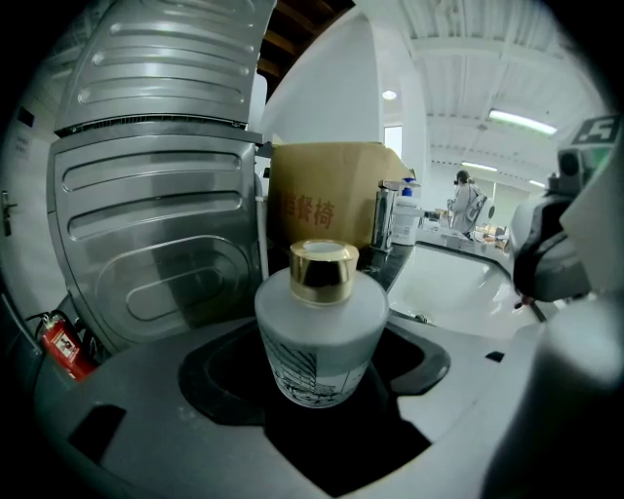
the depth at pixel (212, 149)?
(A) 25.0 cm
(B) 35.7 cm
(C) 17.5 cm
A
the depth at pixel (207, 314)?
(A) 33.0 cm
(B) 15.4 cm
A
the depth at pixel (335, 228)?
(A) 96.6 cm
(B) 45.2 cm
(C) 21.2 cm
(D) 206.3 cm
B
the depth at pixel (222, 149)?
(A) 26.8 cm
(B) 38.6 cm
A
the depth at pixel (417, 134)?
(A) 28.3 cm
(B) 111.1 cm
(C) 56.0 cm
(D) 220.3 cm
B
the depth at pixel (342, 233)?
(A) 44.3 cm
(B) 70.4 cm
A
